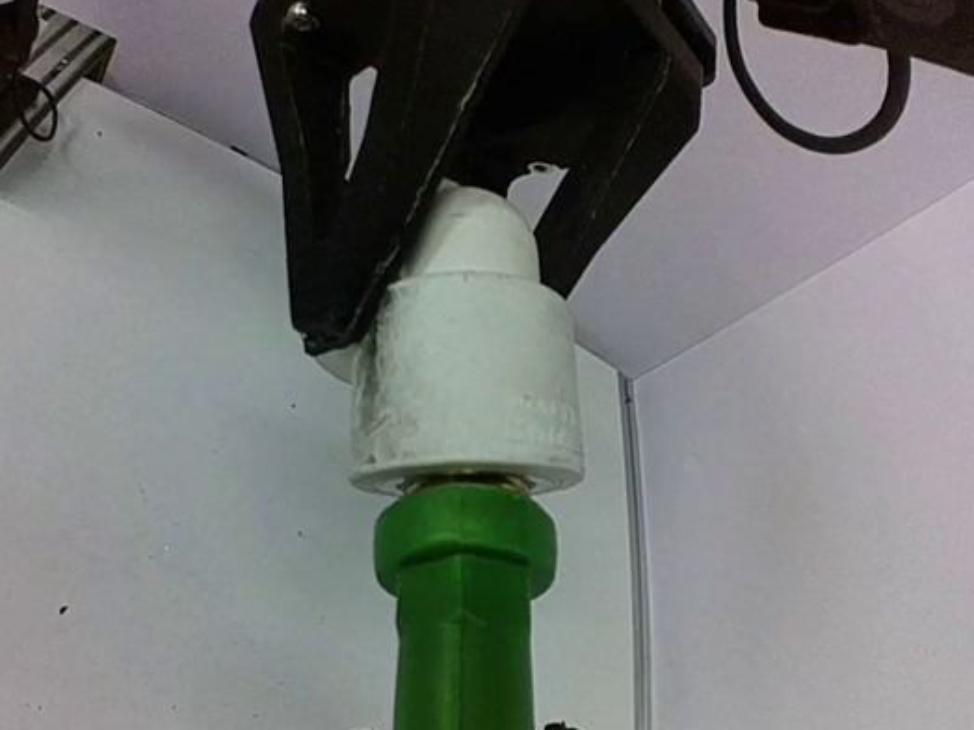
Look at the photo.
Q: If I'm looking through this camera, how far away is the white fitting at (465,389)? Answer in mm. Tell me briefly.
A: The camera is 91 millimeters from the white fitting at (465,389).
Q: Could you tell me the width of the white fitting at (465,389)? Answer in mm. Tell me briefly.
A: Just about 33 millimeters.
